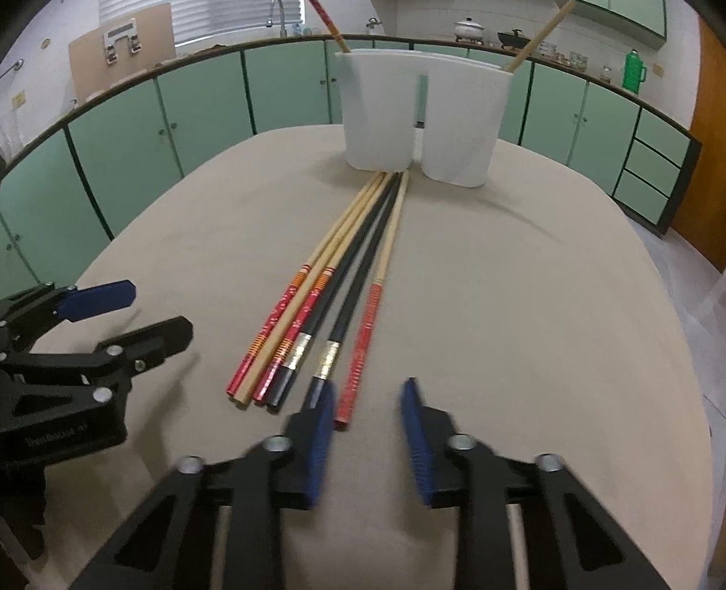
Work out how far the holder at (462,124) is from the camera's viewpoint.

20.5 centimeters

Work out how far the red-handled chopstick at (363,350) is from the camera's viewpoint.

13.1 centimeters

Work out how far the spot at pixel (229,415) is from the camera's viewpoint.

11.3 centimeters

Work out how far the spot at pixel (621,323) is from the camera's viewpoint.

13.7 centimeters

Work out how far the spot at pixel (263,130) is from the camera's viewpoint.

129.3 centimeters

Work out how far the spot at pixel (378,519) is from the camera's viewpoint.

8.4 centimeters

